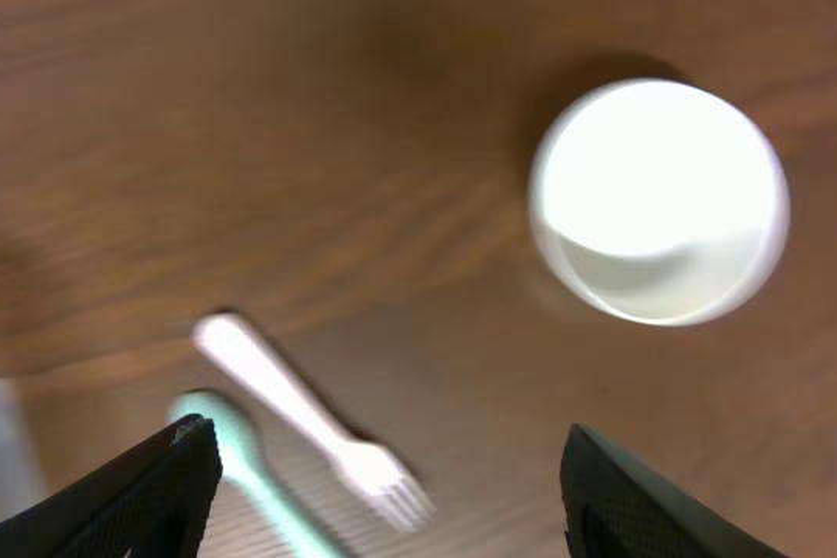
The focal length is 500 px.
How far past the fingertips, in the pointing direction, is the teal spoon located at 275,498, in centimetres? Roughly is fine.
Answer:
13 cm.
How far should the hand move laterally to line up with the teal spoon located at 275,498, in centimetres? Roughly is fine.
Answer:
Left 6 cm.
